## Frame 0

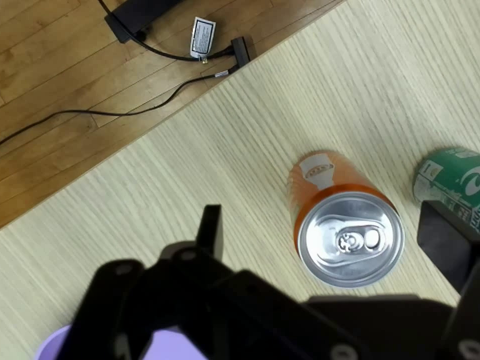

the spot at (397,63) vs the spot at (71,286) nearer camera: the spot at (397,63)
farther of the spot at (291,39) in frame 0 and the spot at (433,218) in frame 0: the spot at (291,39) in frame 0
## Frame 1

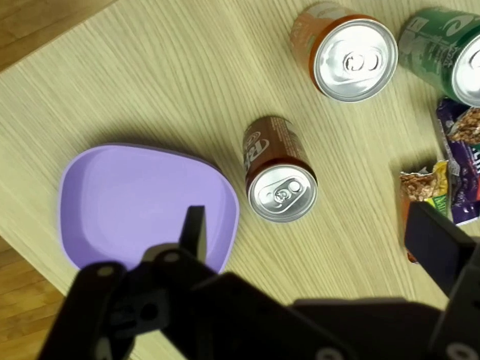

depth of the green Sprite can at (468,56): 24 cm
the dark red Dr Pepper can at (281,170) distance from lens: 28 cm
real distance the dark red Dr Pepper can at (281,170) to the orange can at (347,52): 9 cm
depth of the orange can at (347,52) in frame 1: 24 cm
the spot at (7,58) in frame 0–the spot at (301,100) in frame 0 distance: 104 cm
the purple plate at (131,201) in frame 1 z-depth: 41 cm
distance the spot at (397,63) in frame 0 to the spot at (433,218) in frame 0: 15 cm
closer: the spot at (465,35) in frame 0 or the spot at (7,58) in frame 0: the spot at (465,35) in frame 0
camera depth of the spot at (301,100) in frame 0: 27 cm
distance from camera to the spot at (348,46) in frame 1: 24 cm
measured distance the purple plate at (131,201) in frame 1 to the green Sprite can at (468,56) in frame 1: 33 cm
